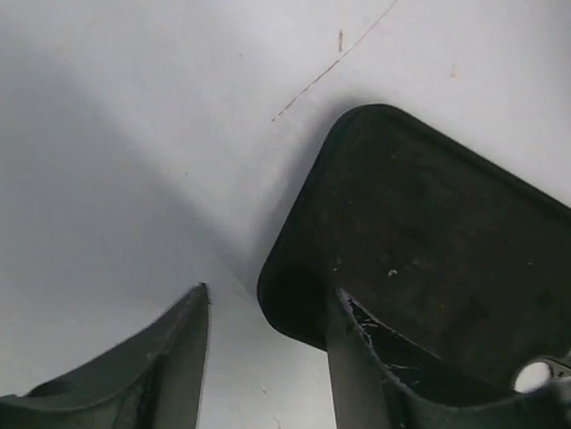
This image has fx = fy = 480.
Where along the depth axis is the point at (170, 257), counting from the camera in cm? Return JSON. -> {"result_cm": 14.5}
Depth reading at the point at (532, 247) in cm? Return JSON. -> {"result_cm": 16.2}
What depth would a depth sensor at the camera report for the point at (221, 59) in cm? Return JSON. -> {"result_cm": 13.9}
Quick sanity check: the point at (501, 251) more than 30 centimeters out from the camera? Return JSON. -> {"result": false}
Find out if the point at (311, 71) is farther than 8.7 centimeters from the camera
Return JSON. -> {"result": true}
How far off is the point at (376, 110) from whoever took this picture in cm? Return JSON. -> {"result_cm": 14.4}
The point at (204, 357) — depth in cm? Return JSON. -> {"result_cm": 13.6}
